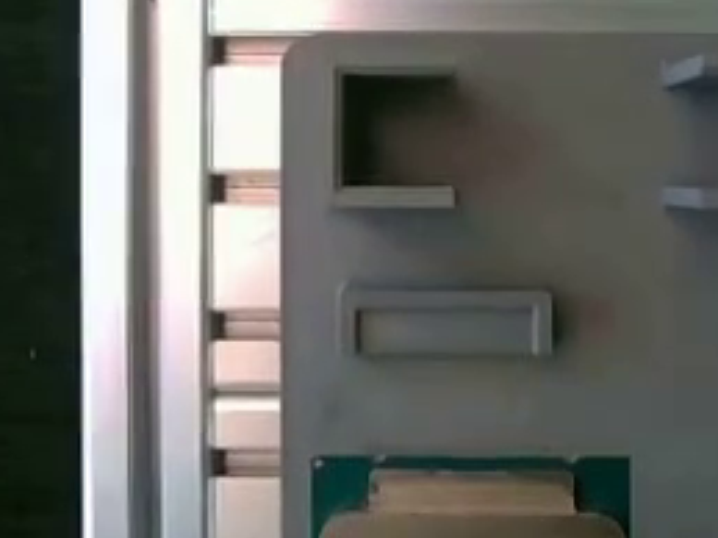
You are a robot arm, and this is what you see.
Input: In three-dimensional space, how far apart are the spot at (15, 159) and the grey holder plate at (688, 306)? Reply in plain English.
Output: The grey holder plate at (688, 306) lies at a distance from the spot at (15, 159) of about 963 mm.
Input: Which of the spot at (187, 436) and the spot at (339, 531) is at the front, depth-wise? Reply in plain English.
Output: Depth-wise, of the spot at (187, 436) and the spot at (339, 531), the nearer is the spot at (339, 531).
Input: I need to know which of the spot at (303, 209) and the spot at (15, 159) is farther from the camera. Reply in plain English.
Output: When the spot at (303, 209) and the spot at (15, 159) are compared by camera distance, the farther is the spot at (15, 159).
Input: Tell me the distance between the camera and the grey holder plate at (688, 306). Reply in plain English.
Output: Seen from the camera, the grey holder plate at (688, 306) lies at a depth of 309 mm.
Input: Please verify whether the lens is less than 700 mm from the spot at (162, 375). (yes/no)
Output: yes
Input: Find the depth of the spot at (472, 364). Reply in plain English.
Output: Measured from the camera, the spot at (472, 364) is 311 mm away.
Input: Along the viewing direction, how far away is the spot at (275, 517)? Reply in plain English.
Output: Seen from the camera, the spot at (275, 517) lies at a depth of 325 mm.
